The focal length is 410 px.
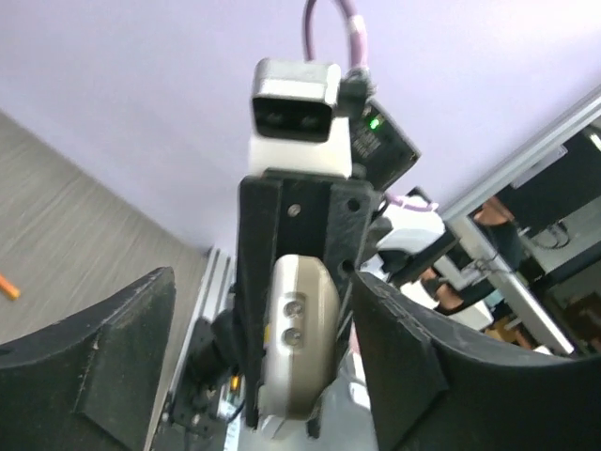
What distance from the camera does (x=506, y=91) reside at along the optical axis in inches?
29.11

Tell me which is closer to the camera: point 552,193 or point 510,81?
point 510,81

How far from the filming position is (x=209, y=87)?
705 millimetres

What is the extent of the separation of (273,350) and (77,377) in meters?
0.057

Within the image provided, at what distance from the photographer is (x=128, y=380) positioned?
0.305 ft

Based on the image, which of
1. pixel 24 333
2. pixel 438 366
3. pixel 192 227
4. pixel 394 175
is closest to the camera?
pixel 438 366

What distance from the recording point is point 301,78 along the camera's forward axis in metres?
0.198

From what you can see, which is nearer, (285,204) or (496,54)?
(285,204)

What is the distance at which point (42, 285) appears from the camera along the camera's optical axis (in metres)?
0.522

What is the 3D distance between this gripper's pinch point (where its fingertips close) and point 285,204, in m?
0.082

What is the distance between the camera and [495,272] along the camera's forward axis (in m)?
0.969

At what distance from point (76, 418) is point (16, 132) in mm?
784

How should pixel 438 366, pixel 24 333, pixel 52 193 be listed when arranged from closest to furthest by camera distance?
pixel 438 366, pixel 24 333, pixel 52 193

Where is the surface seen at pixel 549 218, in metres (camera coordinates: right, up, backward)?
(0.532, 0.015, -0.908)

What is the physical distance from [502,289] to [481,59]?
1.778ft

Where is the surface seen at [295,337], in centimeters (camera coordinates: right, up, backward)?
(-0.2, -3.2, -11.5)

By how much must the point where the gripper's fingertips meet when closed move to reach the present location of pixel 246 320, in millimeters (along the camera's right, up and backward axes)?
(-14, -33, -69)

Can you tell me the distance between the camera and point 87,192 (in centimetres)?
70.5

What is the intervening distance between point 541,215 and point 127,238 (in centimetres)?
85.6

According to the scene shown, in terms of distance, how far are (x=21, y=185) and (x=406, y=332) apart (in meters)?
0.698

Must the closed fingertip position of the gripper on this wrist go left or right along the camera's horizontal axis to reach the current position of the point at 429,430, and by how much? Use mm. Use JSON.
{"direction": "right", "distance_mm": 39}

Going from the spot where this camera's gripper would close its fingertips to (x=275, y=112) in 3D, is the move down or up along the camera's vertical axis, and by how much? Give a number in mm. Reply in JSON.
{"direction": "up", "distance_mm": 78}

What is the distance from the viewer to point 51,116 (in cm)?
70.6

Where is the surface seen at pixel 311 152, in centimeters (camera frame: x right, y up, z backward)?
(0.6, 4.1, -23.2)

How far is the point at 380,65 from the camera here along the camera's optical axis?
2.318ft

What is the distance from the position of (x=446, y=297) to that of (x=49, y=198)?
1408 mm

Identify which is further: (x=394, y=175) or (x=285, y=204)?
(x=394, y=175)
